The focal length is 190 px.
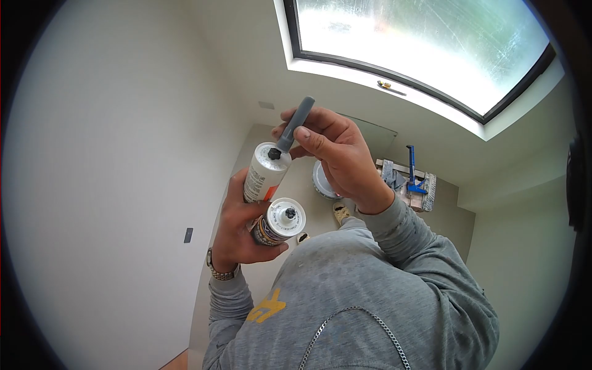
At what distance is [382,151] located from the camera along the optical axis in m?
1.332

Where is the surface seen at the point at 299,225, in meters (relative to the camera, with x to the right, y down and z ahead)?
(0.007, 0.051, 0.224)

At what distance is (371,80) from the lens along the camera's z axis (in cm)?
84.5

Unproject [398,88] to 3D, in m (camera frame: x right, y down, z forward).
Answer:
(0.559, -0.511, 0.807)

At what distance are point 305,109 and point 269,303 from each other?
0.904ft

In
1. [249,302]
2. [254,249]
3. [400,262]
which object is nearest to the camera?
[254,249]

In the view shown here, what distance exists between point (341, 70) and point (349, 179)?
0.953m

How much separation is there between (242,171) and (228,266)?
163 millimetres

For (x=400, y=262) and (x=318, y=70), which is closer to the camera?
(x=400, y=262)

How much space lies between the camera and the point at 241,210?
25.6cm

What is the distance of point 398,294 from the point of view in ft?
0.572

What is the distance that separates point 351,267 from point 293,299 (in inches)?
3.92

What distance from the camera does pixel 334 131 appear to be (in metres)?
0.219

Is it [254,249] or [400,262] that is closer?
[254,249]

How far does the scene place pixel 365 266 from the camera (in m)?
0.252

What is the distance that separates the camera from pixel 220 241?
0.891ft

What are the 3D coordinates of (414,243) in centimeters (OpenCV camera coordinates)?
(21.6, 10.7, 27.5)

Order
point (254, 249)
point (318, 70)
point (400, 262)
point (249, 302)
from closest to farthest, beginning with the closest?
point (254, 249)
point (400, 262)
point (249, 302)
point (318, 70)

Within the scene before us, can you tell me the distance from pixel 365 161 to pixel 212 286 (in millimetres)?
355

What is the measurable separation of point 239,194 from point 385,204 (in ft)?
0.700

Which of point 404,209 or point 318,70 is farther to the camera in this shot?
point 318,70

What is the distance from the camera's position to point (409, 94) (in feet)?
2.628

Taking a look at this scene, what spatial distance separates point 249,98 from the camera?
1.227 meters
